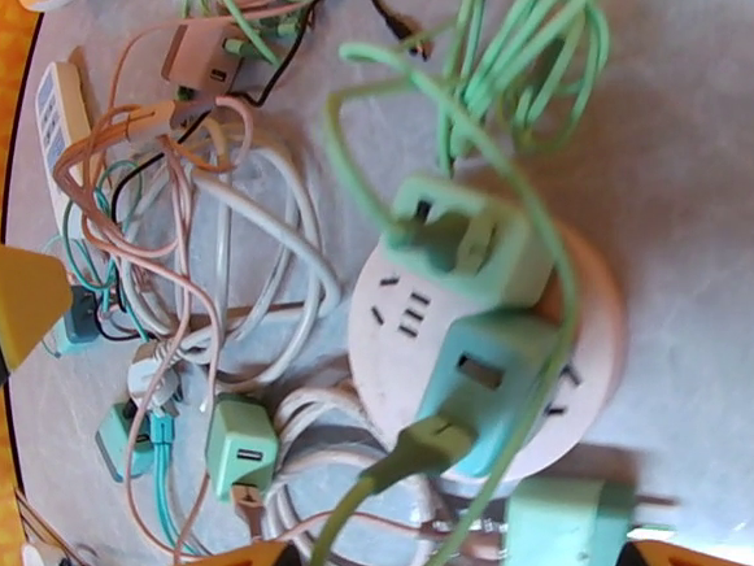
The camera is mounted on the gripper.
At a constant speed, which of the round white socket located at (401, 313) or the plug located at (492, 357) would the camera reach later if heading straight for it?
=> the round white socket
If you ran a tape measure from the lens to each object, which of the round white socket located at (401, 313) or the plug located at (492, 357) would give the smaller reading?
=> the plug
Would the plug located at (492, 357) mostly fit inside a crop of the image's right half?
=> yes
